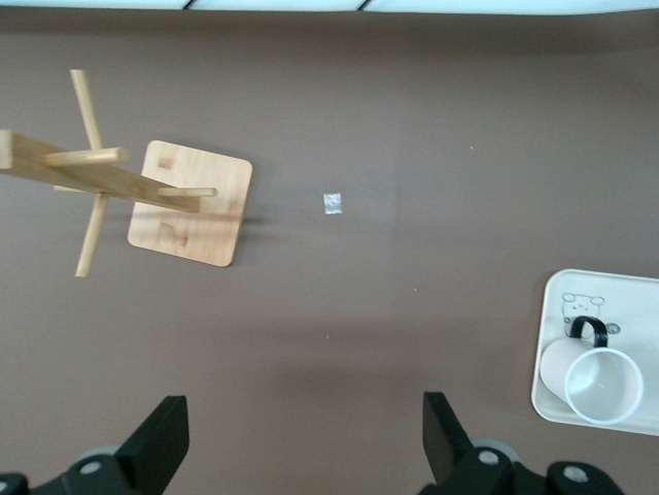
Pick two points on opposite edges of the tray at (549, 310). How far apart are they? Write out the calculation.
Actual size ≈ 21.5 cm
Edges: (593, 426), (611, 273)
Size in the image = √((611 − 593)² + (426 − 273)²) = 154 px
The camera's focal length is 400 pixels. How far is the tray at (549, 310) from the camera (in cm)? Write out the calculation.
Distance = focal length × actual size ÷ size in the image = 400 × 21.5 ÷ 154 = 55.8 cm
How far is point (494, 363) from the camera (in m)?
0.579
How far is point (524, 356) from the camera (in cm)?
57.7
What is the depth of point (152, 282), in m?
0.601
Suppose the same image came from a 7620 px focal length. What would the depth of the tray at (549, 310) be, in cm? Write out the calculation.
Distance = focal length × actual size ÷ size in the image = 7620 × 21.5 ÷ 154 = 1063.8 cm
